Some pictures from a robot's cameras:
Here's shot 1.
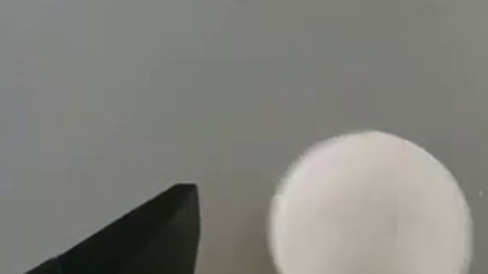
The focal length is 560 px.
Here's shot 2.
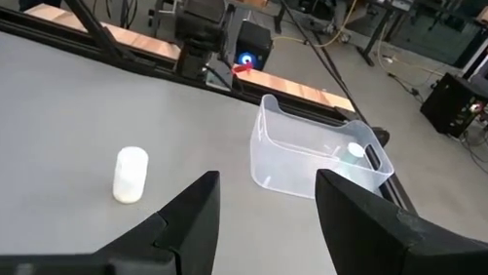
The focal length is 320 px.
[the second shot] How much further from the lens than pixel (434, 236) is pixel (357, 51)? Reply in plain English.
Around 448.5 cm deeper.
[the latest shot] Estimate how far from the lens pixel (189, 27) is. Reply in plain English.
I'd estimate 53.3 cm.
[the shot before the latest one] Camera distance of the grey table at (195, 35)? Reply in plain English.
I'd estimate 20.3 cm.
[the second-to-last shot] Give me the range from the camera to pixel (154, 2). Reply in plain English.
That's 20.8 cm.
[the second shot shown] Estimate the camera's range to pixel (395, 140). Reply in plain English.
The depth is 263.9 cm.
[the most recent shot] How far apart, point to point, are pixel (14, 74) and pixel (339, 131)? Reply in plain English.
It's about 52.3 cm.
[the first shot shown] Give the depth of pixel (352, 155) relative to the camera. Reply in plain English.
Somewhere near 11.6 cm.
